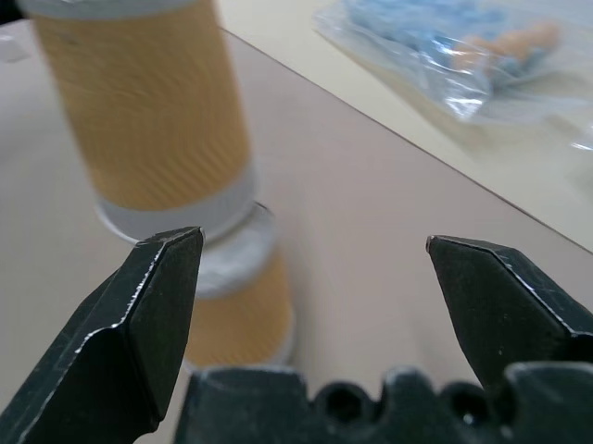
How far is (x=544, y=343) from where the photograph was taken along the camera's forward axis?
61 mm

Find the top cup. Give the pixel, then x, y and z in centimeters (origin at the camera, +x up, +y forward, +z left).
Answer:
(149, 111), at (2.9, 9.7, 3.8)

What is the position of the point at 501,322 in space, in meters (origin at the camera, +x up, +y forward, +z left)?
(-0.020, 0.071, -0.041)

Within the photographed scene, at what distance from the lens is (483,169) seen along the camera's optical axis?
0.306 m

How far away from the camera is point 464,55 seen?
0.367m

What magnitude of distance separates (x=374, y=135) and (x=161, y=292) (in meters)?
0.304

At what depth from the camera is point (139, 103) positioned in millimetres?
95

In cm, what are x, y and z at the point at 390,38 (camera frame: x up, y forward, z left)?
(20.8, 41.1, -11.2)

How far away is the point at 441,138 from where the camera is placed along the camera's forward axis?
1.092 ft

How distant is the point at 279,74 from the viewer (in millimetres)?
426

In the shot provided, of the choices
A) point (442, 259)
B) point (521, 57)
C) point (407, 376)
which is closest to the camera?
point (407, 376)

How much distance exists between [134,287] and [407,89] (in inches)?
15.23

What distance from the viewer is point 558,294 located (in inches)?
2.53

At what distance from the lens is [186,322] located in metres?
0.085

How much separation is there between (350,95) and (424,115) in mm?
79

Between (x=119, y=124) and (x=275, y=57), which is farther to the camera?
(x=275, y=57)

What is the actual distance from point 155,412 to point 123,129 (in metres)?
0.071

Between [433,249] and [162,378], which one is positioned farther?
[433,249]
